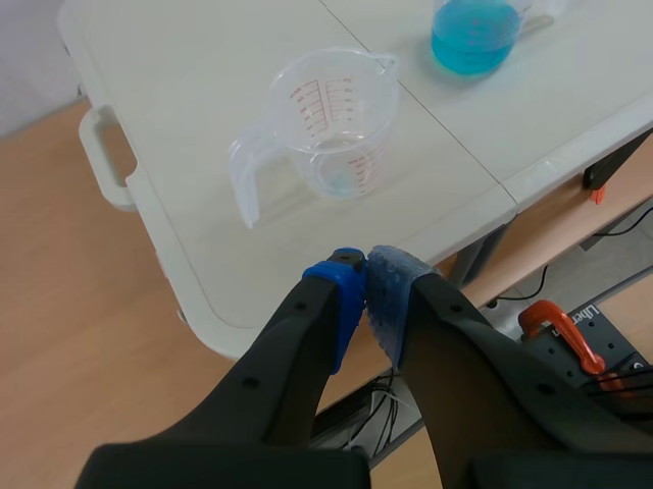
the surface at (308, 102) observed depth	0.32 m
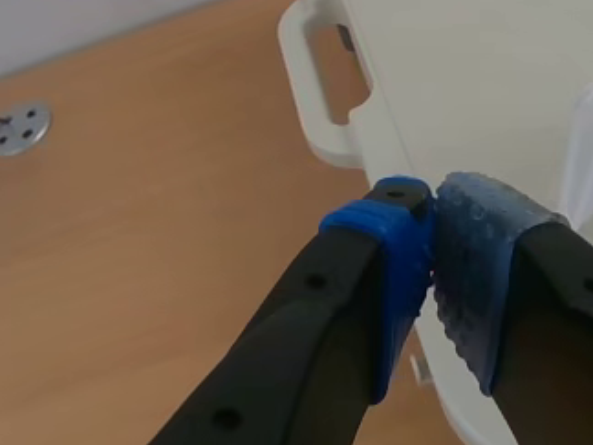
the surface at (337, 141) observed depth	0.39 m
